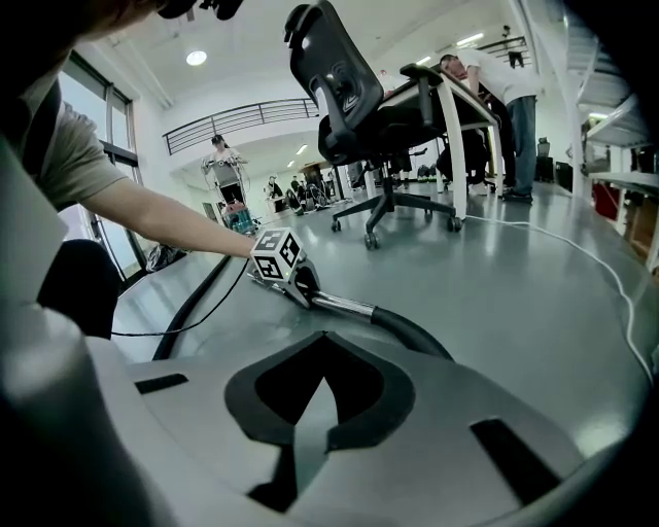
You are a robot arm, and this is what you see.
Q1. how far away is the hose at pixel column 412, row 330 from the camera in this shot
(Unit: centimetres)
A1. 21.0

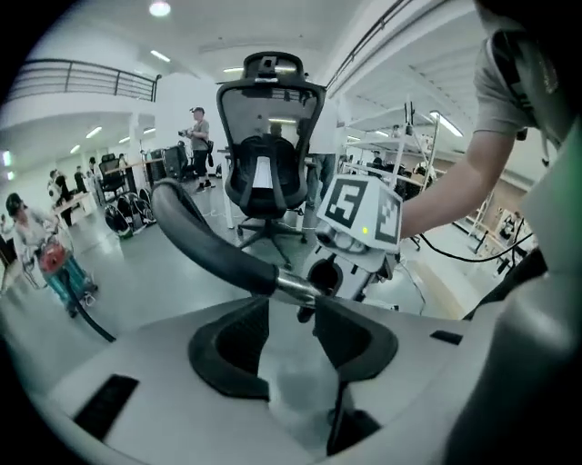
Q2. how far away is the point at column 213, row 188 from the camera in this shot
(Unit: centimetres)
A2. 282.3

